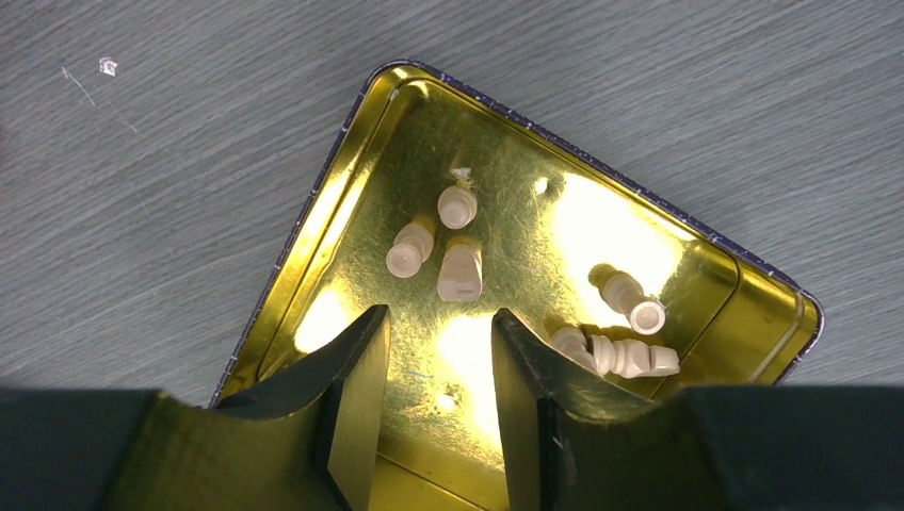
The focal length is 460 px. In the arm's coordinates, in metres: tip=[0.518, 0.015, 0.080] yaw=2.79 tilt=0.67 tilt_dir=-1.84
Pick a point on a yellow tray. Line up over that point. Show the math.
Yellow tray: pixel (569, 220)
Going straight down, the gripper lands at: (442, 296)
Error right in the picture: about 0.052 m
Error up in the picture: about 0.024 m
Picture right, in the arm's axes = (cos(yaw), sin(yaw)) = (cos(2.79), sin(2.79)) = (-0.939, 0.344)
Picture up, in the arm's axes = (-sin(yaw), cos(yaw)) = (-0.344, -0.939)
Move = error right * picture right + error up * picture up = 0.052 * (-0.939, 0.344) + 0.024 * (-0.344, -0.939) = (-0.057, -0.005) m
Target = tip + move = (0.518, 0.015) + (-0.057, -0.005) = (0.461, 0.010) m
Length of the move = sqrt((-0.057)^2 + (-0.005)^2) = 0.057 m
Lined up to begin with (within 0.02 m)? 0.057 >= 0.02, so no
